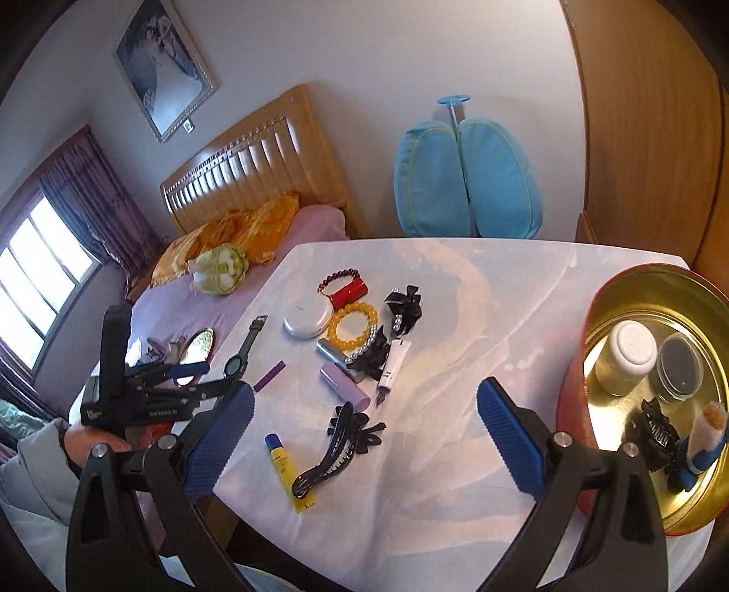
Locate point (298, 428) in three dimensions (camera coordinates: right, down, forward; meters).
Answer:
(-0.081, 0.148, 0.299)

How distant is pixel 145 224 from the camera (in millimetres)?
2320

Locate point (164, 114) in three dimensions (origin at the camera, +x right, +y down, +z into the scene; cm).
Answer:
(-136.2, -126.2, 116.7)

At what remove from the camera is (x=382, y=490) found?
0.729ft

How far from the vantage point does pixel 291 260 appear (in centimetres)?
56.2

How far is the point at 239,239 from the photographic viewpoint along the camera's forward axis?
1.250m

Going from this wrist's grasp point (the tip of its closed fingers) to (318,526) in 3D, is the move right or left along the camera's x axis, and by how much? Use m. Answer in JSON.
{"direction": "left", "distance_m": 0.051}

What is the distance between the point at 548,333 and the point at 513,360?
5.5cm

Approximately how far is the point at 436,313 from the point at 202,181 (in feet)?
5.981

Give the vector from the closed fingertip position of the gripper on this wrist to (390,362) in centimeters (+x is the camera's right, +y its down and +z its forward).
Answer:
(2.4, 3.0, 17.9)

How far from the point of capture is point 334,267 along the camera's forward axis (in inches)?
19.22

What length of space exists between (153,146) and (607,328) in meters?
2.580

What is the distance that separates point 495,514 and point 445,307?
250 mm

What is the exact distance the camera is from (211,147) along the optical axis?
1268 millimetres

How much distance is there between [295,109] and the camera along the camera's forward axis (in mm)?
948

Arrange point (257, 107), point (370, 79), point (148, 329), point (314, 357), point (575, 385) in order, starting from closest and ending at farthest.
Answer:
point (575, 385) → point (314, 357) → point (370, 79) → point (257, 107) → point (148, 329)

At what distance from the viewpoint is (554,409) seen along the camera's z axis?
21.1 cm

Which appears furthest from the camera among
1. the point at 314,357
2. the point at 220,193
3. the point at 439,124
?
the point at 220,193

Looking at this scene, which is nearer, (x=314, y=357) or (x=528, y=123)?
(x=314, y=357)

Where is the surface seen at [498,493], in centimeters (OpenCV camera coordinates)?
(11.4, 16.6, 18.3)

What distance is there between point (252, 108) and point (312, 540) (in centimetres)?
154.4

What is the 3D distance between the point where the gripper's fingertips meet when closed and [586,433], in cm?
15.6

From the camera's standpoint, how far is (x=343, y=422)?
0.838ft

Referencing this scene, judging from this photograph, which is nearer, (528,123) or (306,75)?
(528,123)

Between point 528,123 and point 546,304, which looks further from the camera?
point 528,123

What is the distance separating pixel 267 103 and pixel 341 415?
136.0 centimetres

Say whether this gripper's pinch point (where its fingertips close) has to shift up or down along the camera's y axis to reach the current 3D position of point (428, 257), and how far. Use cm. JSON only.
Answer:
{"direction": "up", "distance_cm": 10.7}
